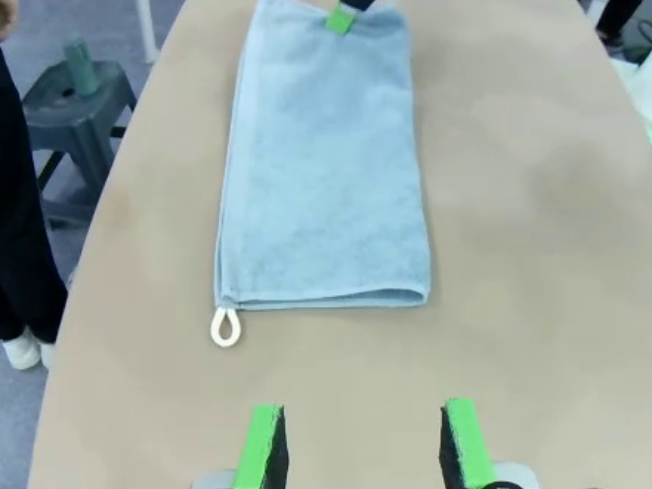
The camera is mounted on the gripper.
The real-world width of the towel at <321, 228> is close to 18.0 cm.
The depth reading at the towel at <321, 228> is 45.3 cm.
